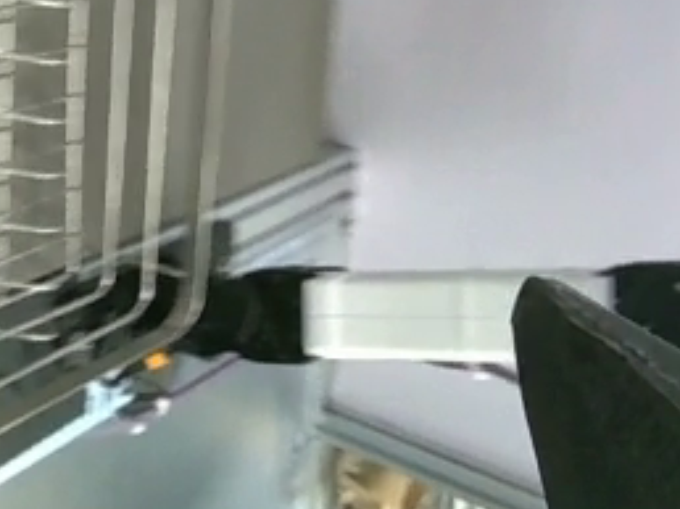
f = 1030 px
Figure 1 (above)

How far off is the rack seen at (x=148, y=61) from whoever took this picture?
695 mm
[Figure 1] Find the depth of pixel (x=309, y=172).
944 mm
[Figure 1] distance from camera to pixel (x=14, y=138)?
600 mm
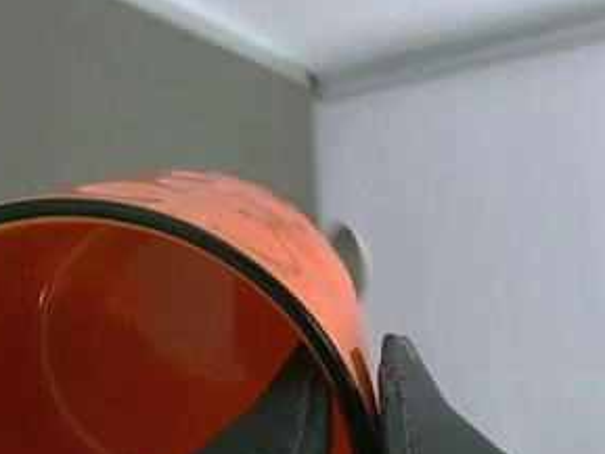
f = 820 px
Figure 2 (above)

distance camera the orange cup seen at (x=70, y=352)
189 mm
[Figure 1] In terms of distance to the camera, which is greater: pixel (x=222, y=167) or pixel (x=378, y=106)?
pixel (x=378, y=106)
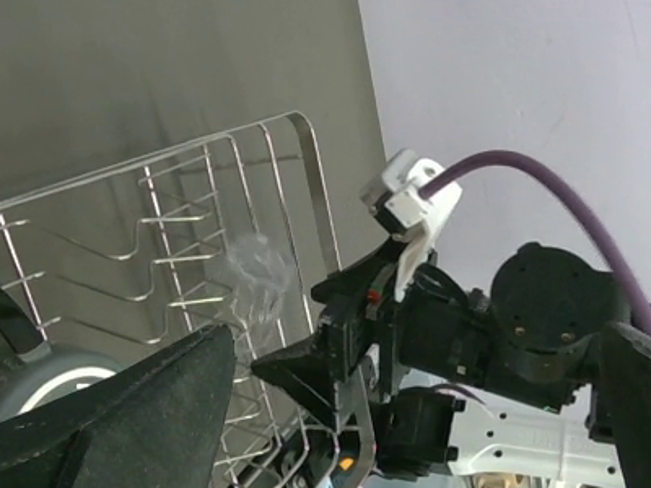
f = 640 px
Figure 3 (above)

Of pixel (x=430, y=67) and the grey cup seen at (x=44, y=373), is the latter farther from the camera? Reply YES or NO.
NO
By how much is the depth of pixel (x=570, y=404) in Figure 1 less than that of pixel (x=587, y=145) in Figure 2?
678 mm
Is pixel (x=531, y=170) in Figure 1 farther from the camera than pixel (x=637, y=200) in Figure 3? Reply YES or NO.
YES
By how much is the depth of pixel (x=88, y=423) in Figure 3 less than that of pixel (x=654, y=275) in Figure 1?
475 mm
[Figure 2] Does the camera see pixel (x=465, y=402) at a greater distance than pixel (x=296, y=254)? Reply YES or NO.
YES
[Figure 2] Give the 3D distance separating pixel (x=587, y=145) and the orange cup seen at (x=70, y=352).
716 mm
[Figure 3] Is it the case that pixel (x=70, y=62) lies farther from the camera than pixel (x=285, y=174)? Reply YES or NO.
NO
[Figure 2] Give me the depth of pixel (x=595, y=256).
793 mm
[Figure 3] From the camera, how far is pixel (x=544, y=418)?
575 mm
